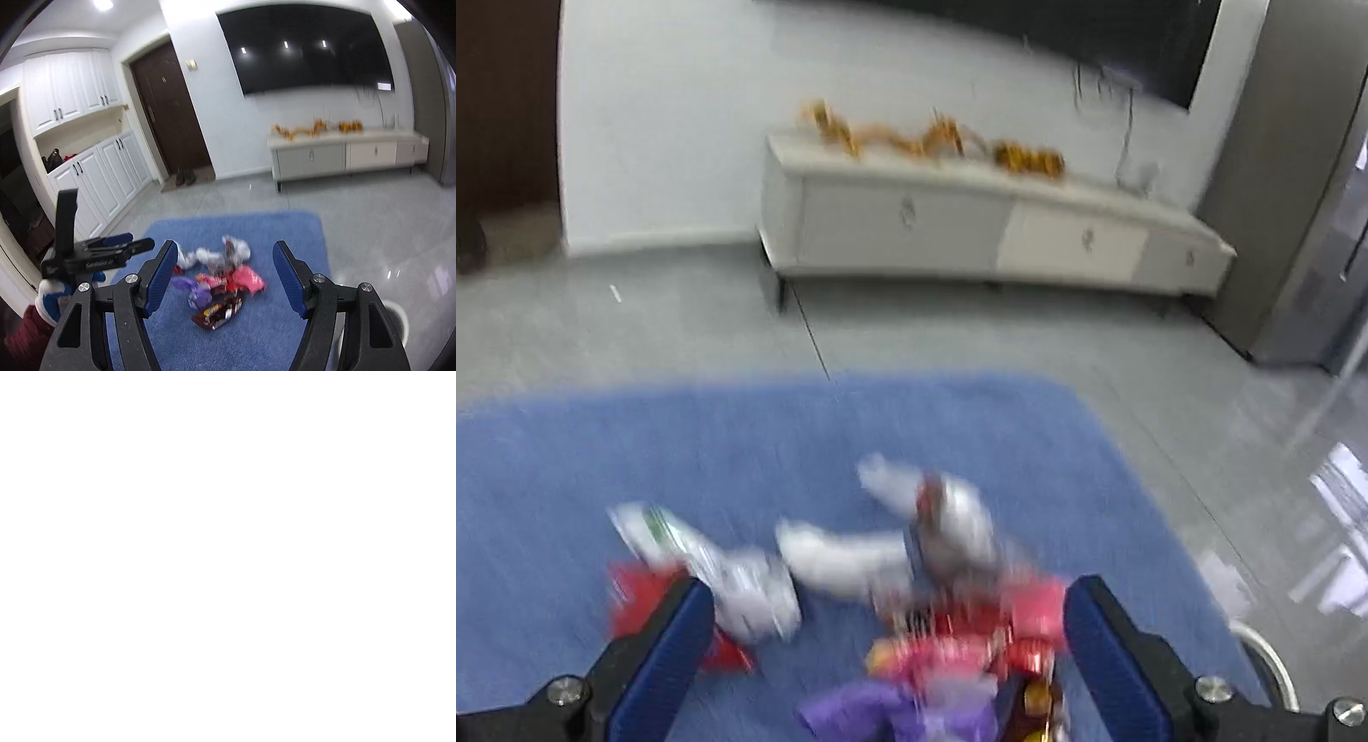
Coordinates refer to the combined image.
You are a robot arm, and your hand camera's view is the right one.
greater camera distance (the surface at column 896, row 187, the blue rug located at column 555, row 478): The surface at column 896, row 187.
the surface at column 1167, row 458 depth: 4.2ft.
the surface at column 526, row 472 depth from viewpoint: 1.0ft.
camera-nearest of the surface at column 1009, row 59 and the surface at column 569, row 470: The surface at column 569, row 470.
